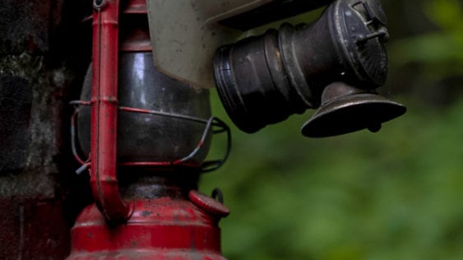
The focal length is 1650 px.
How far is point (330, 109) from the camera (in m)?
1.05
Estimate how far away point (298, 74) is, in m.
1.09
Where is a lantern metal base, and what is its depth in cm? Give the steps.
Position in the image: (153, 241)
Edge pixels: (73, 246), (219, 236)
Size in the image = √((219 − 73)² + (246 − 236)²) = 146 px
Physical size ≈ 9.7 cm
Distance from the camera = focal length × physical size ÷ size in the image = 1650 × 9.7 ÷ 146 = 109.6 cm
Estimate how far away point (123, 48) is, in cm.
112.5
